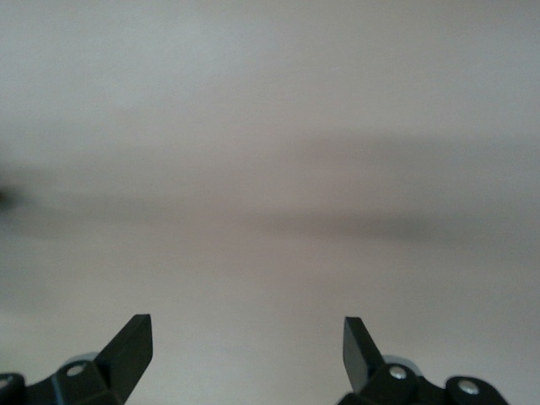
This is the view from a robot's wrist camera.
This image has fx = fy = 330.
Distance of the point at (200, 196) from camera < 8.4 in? nope
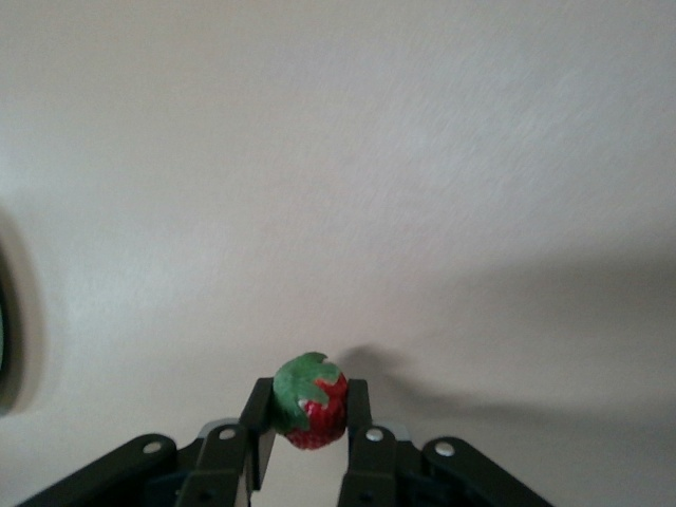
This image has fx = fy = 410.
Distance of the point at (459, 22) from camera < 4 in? nope
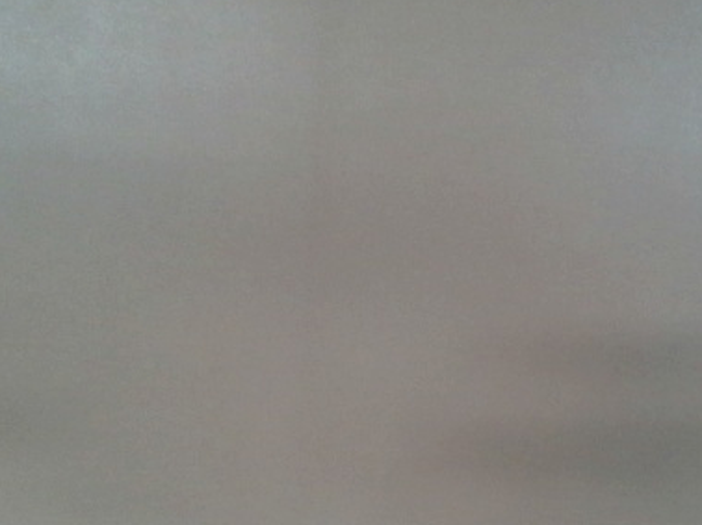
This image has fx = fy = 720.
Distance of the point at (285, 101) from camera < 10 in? nope
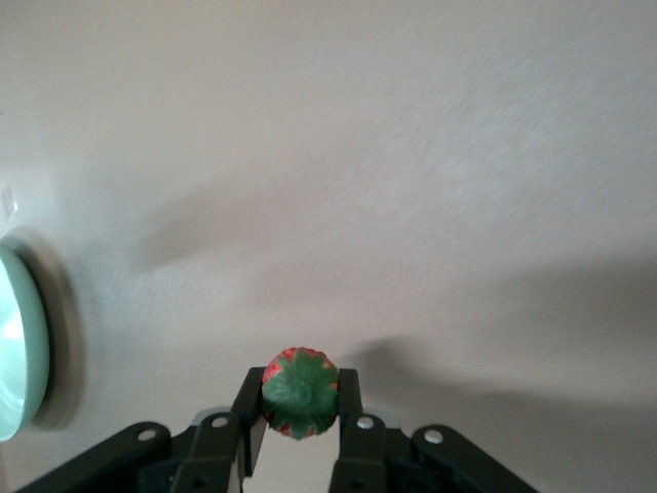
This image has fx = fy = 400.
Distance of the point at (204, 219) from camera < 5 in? nope
